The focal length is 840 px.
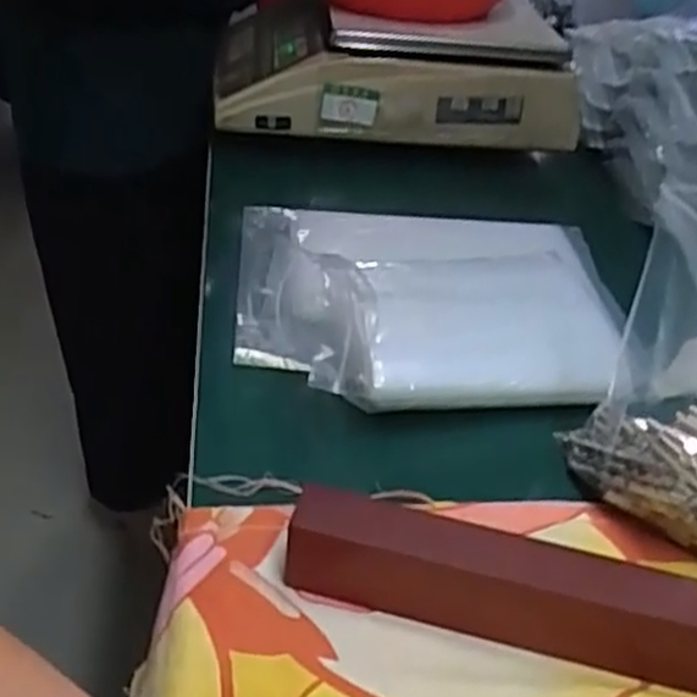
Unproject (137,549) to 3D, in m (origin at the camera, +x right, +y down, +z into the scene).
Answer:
(-0.350, 0.334, 1.389)

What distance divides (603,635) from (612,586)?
22mm

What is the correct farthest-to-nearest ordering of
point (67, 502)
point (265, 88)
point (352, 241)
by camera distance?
point (67, 502), point (265, 88), point (352, 241)

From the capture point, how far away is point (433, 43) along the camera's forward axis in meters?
0.722

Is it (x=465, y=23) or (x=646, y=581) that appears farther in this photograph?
(x=465, y=23)

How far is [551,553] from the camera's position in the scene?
32.8cm

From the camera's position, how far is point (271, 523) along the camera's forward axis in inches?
15.01

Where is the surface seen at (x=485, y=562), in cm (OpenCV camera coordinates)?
(5.3, 8.3, 32.2)

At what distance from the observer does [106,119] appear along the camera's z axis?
0.858m

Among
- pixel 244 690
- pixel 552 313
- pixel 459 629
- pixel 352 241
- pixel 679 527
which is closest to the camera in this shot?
pixel 244 690

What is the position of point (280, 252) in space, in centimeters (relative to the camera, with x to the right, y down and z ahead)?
(-4.1, -5.8, 50.6)

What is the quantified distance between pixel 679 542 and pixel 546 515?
0.061 meters

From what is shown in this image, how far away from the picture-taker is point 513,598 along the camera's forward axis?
1.064 ft

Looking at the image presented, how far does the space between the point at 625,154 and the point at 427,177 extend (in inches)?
6.88

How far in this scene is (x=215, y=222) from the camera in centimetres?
71.4

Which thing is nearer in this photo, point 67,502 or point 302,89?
point 302,89

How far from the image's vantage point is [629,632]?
0.322 metres

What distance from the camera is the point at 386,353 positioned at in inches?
17.51

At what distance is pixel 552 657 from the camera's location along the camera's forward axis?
0.337 meters

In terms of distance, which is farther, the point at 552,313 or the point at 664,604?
the point at 552,313

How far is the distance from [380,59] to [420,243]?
0.179 m

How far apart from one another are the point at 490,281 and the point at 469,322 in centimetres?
3.9
